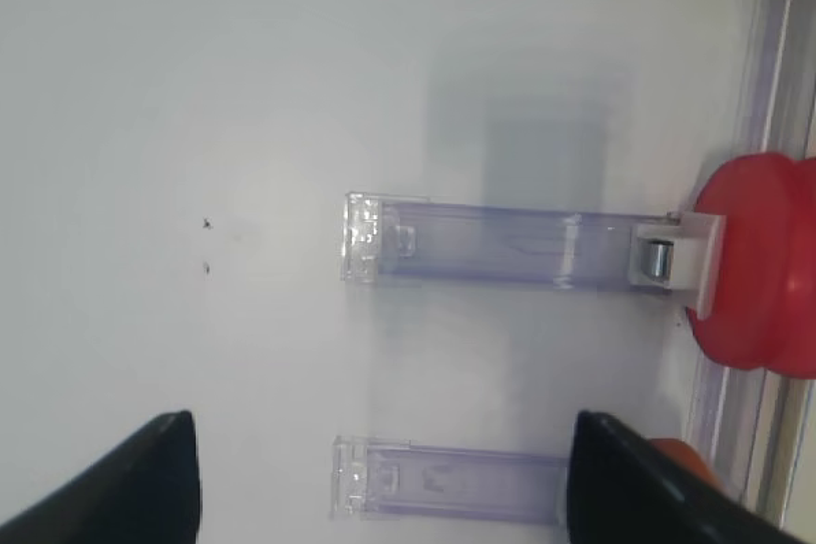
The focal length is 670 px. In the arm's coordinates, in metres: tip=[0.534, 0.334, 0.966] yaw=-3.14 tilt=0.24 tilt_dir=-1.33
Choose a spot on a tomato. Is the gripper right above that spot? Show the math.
Tomato: pixel (761, 288)
Where the gripper would land: (400, 285)
Gap right in the picture ~ 0.123 m
Gap up in the picture ~ 0.010 m
Picture right, in the arm's axes = (cos(yaw), sin(yaw)) = (cos(-3.14), sin(-3.14)) = (-1.000, -0.002)
Picture up, in the arm's axes = (-sin(yaw), cos(yaw)) = (0.002, -1.000)
Move = gap right * picture right + gap up * picture up = 0.123 * (-1.000, -0.002) + 0.010 * (0.002, -1.000) = (-0.123, -0.010) m
Target = tip + move = (0.534, 0.334) + (-0.123, -0.010) = (0.411, 0.324) m
Distance to move = sqrt((-0.123)**2 + (-0.010)**2) = 0.123 m
Lined up (within 0.02 m)? 0.123 >= 0.02, so no
